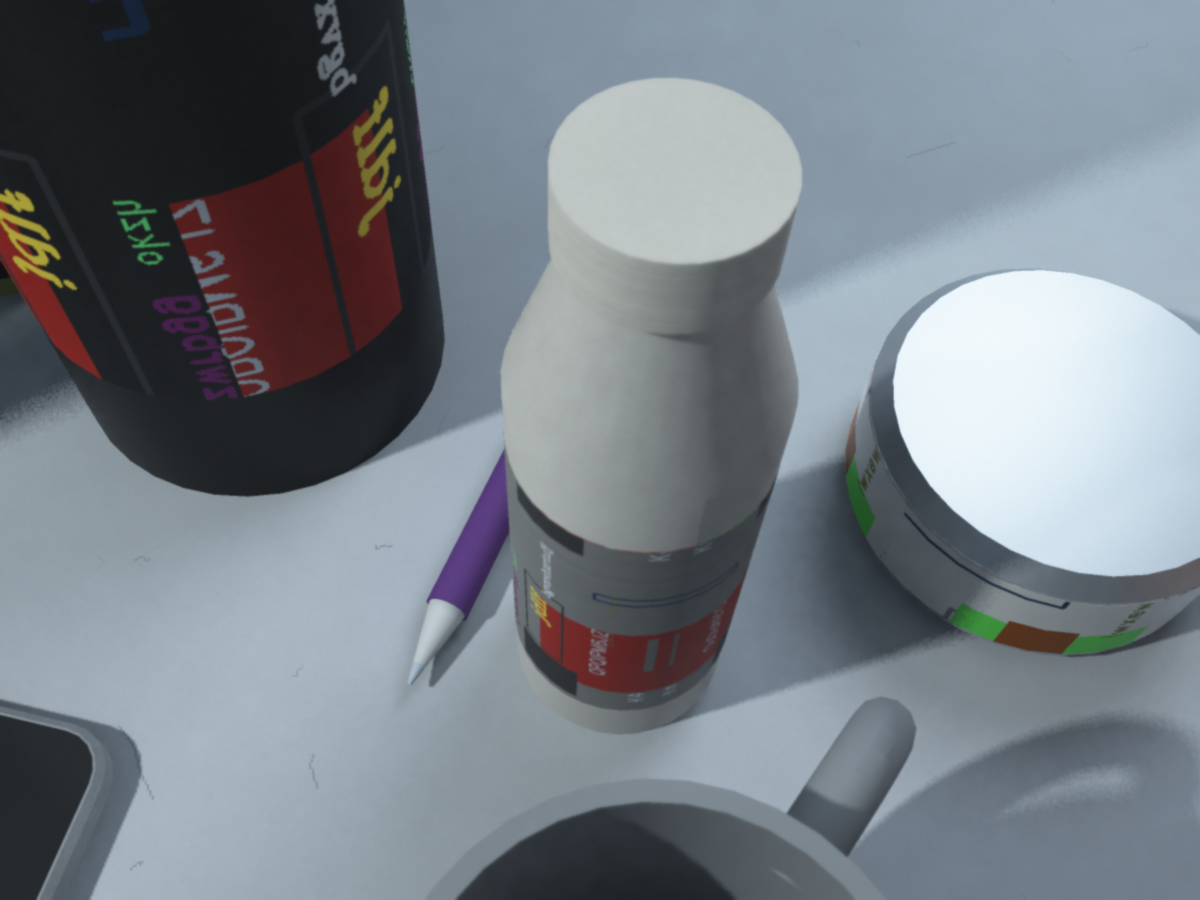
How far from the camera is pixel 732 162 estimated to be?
0.468 feet

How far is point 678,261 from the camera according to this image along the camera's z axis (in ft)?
0.44

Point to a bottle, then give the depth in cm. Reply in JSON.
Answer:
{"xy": [648, 397], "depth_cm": 15.5}

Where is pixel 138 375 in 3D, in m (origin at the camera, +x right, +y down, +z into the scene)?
(-0.091, -0.015, 0.238)

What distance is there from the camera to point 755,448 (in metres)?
0.17

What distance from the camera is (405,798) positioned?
0.24 metres

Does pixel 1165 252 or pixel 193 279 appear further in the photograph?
pixel 1165 252

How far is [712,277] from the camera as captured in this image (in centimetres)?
13.7

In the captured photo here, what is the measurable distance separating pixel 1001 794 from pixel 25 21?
22.2cm

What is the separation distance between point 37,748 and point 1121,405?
0.23 meters

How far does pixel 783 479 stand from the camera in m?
0.28

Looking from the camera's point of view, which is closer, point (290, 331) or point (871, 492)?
point (290, 331)

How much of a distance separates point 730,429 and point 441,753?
11.9 centimetres

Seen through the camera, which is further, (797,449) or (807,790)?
(797,449)

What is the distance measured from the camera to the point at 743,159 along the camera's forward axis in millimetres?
143

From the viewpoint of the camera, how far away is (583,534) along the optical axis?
0.587 feet

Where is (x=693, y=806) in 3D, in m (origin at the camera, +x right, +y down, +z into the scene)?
(0.012, 0.045, 0.153)

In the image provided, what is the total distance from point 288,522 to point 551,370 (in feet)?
0.44
